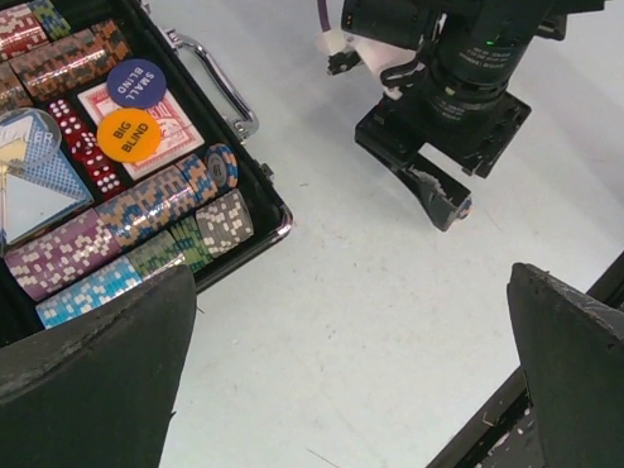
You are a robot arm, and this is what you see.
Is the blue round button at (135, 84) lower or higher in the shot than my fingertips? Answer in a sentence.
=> In the shot, the blue round button at (135, 84) appears higher than the fingertips.
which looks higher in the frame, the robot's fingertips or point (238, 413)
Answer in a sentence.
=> In the frame, the robot's fingertips appear higher than point (238, 413).
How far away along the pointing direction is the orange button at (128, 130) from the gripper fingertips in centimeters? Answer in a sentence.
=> Along the gripper's pointing direction, the orange button at (128, 130) lies ahead of the fingertips by 24.8 centimetres.
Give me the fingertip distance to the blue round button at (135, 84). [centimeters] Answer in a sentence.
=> The Euclidean distance from the gripper fingertips to the blue round button at (135, 84) is 37.7 centimetres.
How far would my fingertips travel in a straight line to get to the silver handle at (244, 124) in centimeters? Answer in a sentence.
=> The silver handle at (244, 124) lies roughly 35.5 centimetres from the fingertips.
